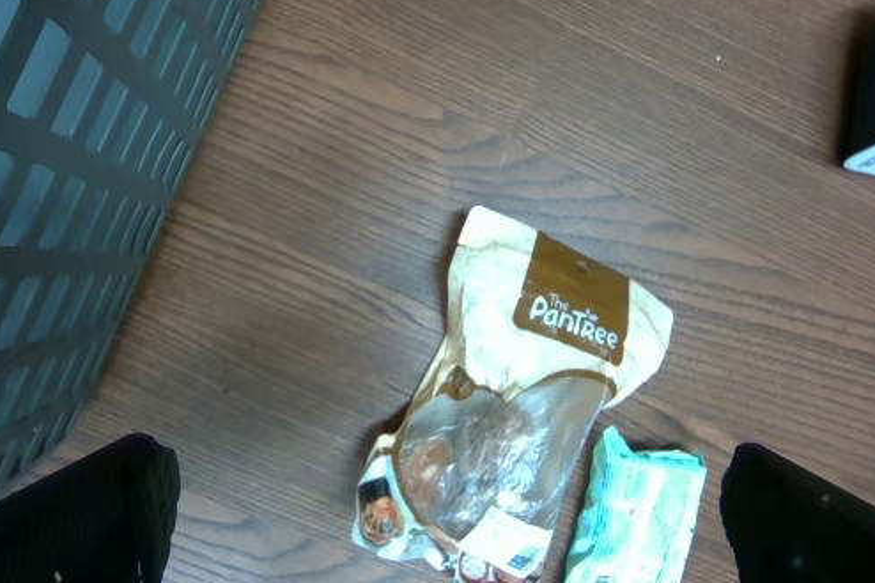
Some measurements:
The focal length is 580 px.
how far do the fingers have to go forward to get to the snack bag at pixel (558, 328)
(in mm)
211
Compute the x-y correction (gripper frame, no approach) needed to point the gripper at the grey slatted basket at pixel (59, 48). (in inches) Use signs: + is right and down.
(-4.4, -2.2)
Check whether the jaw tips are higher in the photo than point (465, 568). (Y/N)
Y
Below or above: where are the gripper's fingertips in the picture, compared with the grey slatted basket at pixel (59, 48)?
below
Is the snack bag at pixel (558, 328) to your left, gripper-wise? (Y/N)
N
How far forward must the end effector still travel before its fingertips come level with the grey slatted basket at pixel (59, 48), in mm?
104
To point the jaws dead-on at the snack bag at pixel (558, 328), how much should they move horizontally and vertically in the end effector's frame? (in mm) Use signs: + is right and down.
(65, 106)
